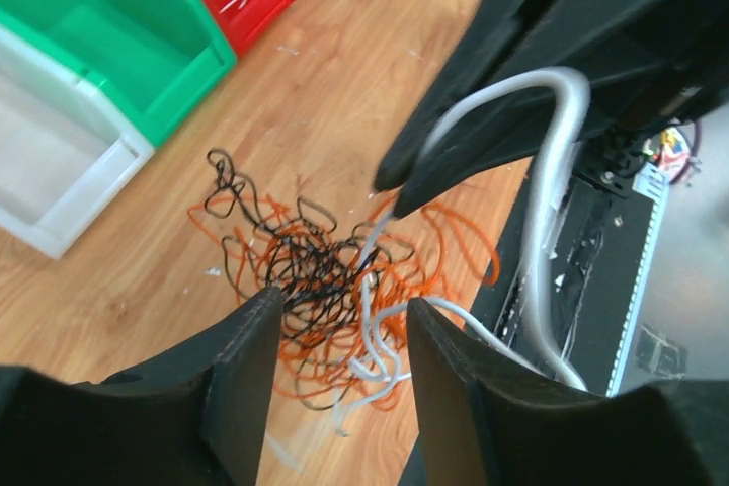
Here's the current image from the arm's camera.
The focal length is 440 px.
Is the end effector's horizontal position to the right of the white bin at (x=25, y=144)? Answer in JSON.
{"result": true}
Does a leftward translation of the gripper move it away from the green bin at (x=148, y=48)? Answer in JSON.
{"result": false}
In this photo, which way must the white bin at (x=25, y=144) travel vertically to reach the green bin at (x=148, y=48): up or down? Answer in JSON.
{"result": "up"}
